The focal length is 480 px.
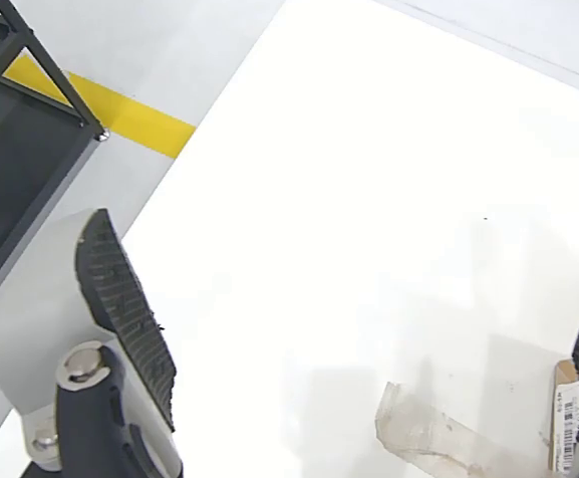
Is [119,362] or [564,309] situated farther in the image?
[564,309]

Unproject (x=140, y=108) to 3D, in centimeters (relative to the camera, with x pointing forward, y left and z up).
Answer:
(118.3, 35.5, 31.2)

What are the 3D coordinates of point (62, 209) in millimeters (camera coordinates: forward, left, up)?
(1114, 506, 66)

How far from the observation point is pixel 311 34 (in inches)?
19.96

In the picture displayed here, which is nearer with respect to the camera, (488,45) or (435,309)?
(435,309)

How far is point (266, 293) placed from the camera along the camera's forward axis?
421mm

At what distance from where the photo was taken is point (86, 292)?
9.7 centimetres

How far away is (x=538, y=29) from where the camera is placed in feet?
4.068

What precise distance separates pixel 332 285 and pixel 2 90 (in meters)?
1.103

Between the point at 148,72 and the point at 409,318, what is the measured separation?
104.1 centimetres

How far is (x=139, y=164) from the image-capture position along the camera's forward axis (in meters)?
1.137

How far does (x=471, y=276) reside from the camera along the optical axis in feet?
1.387

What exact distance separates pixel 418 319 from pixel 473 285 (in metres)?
0.060

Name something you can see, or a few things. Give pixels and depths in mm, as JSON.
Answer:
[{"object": "white table", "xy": [365, 151], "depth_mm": 465}]

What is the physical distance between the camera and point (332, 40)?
0.504 m

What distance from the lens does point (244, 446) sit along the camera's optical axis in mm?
379

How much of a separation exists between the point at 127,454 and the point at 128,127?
118.7 centimetres

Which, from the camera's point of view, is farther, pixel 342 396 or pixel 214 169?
pixel 214 169
